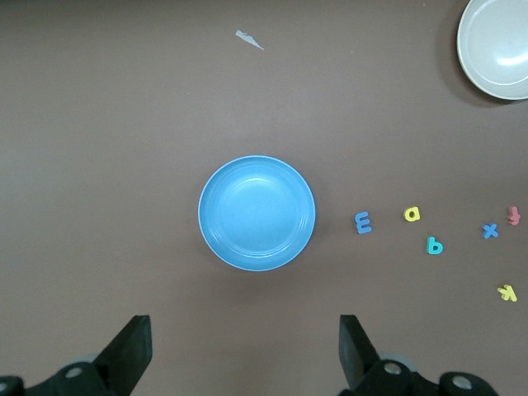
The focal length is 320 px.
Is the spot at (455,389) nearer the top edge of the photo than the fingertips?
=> No
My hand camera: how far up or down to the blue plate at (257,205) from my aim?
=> Up by 2.0 centimetres
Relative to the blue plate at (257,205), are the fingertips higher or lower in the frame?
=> Lower
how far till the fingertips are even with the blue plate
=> Roughly 39.5 centimetres
